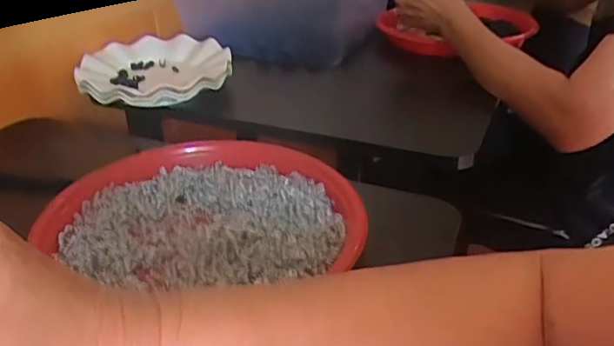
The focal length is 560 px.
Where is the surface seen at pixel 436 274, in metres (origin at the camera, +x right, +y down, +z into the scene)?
(0.068, 0.053, 0.294)

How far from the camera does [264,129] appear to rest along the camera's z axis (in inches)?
24.33

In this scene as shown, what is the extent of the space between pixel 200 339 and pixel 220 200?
0.23 metres

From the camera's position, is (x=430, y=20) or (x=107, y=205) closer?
(x=107, y=205)

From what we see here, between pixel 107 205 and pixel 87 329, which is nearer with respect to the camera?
pixel 87 329

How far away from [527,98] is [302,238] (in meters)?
0.34

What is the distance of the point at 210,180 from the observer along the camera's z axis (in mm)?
480

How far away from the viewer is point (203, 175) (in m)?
0.49

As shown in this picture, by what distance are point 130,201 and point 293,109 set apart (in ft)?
1.48

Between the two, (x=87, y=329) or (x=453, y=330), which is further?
(x=453, y=330)

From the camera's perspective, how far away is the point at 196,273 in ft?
1.24

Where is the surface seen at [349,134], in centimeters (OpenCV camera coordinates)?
(6.6, -6.1, 87.6)

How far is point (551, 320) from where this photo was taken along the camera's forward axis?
280 millimetres

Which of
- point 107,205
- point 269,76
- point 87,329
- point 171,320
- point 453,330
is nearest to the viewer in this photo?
point 87,329

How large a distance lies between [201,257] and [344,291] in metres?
0.14

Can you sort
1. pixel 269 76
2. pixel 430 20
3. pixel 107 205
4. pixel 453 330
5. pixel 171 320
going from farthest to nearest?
pixel 269 76, pixel 430 20, pixel 107 205, pixel 453 330, pixel 171 320

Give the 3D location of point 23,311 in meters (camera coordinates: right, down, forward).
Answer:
(-0.096, 0.047, 0.189)

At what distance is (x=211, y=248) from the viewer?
0.39 metres

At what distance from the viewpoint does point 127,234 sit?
426 millimetres

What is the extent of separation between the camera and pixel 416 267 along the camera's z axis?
0.30 meters

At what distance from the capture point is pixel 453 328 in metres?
0.27

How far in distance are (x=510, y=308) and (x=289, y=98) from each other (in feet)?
2.04

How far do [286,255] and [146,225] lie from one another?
4.88 inches
